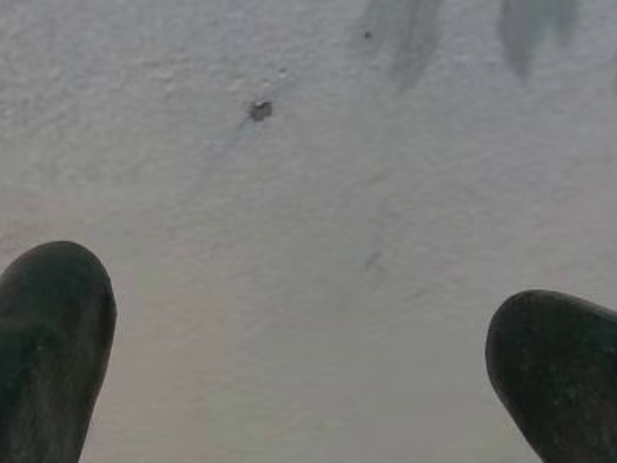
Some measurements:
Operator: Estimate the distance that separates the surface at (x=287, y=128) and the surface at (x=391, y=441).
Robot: roughly 18.4cm
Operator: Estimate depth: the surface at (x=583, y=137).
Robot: Depth: 26.3cm.
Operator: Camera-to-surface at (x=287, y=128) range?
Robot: Roughly 22.0cm from the viewpoint.
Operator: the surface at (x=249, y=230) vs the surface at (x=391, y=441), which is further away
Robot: I'd go with the surface at (x=391, y=441).
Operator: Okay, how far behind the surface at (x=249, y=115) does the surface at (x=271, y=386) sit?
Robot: About 6.5cm.
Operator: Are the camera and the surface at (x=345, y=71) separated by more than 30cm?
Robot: Nope.
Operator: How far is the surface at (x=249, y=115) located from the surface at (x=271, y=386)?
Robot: approx 12.5cm
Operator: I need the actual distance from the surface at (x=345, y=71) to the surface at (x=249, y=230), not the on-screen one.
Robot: ~6.5cm
